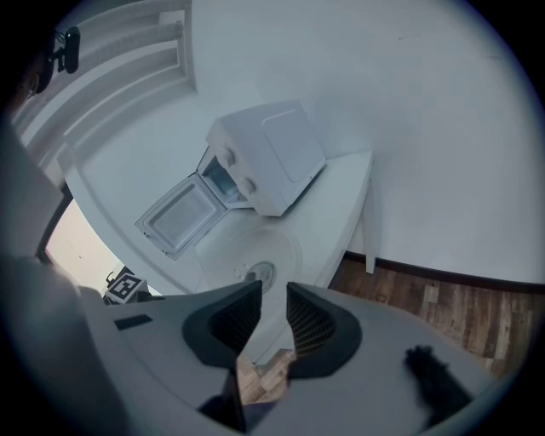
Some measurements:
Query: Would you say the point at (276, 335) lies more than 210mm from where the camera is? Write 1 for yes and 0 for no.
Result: 0
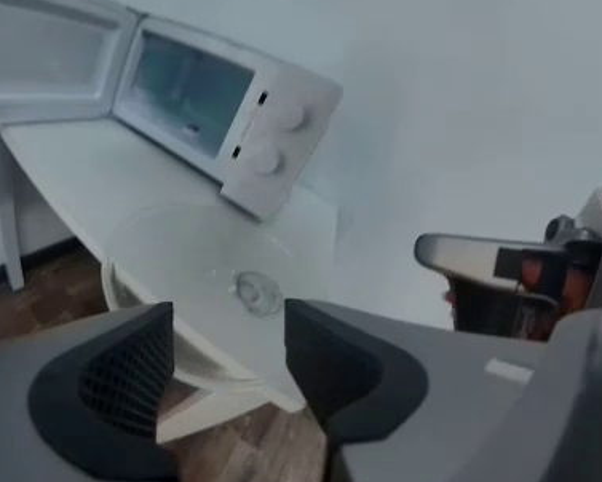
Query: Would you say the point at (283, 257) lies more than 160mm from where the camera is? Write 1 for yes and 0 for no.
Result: 1
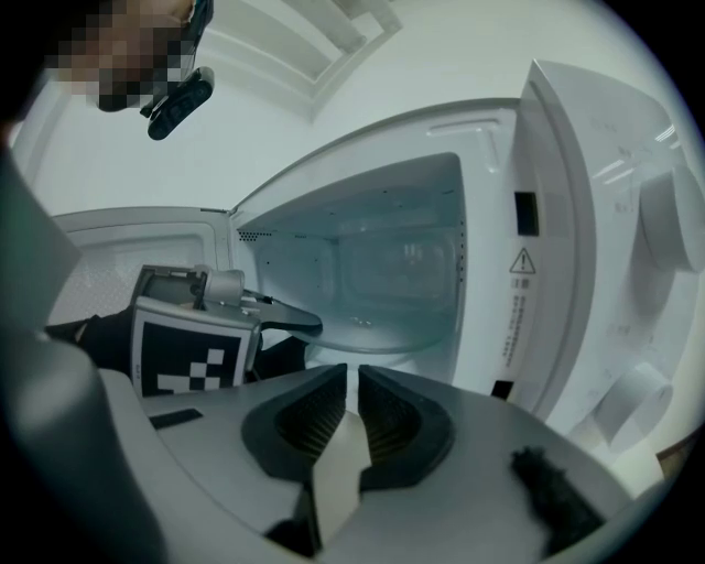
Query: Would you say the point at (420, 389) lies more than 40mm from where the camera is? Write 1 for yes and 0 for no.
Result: 1
